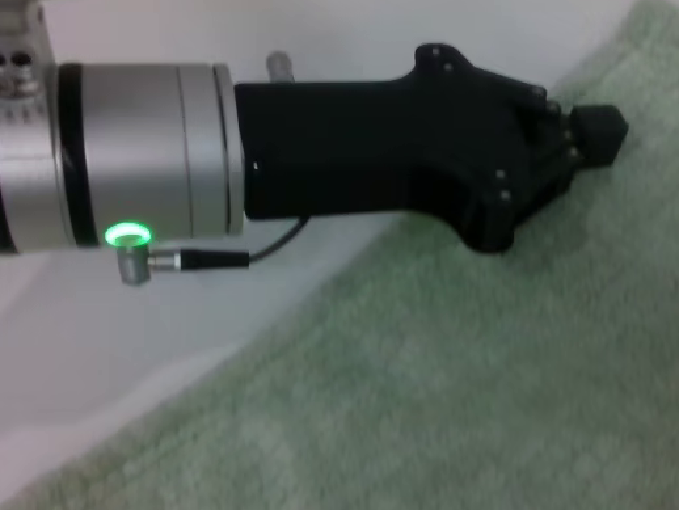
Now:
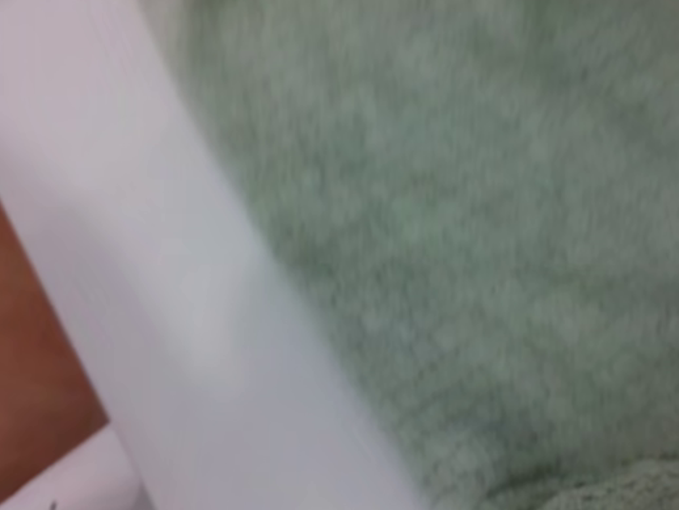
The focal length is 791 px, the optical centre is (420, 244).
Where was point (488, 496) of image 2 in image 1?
out of view
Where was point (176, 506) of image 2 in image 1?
out of view
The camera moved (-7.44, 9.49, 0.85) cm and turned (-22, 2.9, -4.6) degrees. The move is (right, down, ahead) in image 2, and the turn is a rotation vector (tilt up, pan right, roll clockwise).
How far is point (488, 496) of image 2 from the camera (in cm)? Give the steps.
Match in image 1: out of view, so can't triangulate
Depth ~ 24.0 cm
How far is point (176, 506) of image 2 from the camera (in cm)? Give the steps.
Match in image 1: out of view, so can't triangulate
Depth ~ 25.8 cm
